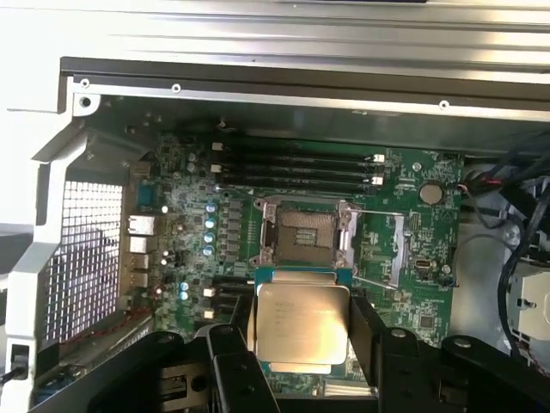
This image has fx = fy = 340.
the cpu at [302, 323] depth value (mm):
141
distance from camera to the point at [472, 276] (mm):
325
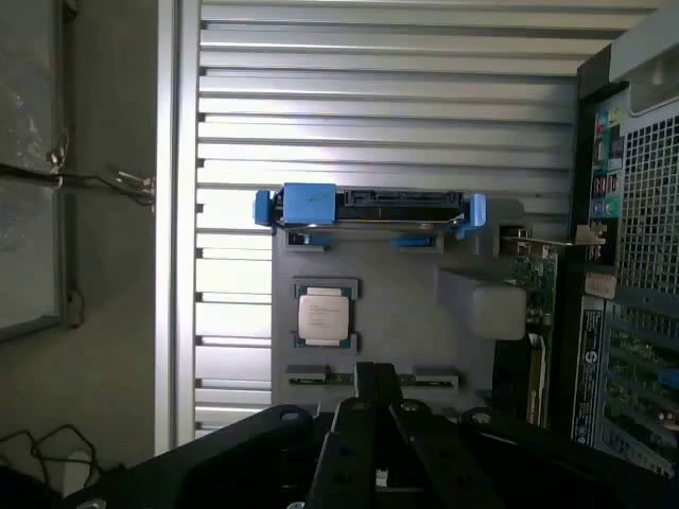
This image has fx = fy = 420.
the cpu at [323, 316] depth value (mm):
351
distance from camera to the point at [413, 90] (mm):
359
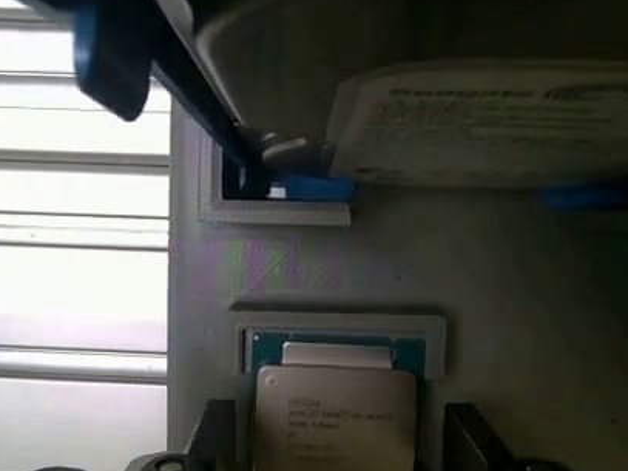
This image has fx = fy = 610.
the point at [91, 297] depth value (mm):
174
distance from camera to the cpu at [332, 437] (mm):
157
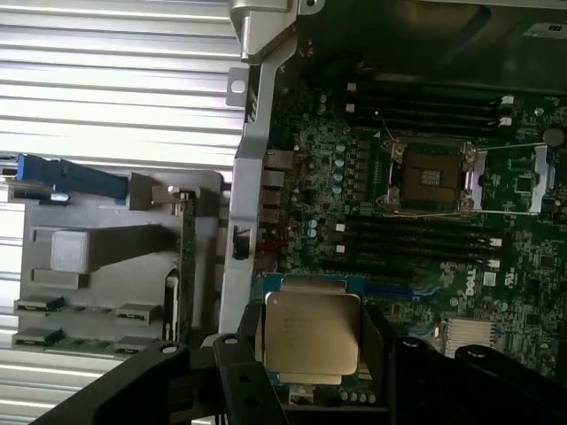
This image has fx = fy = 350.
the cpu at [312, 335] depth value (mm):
138
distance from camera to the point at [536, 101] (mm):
345
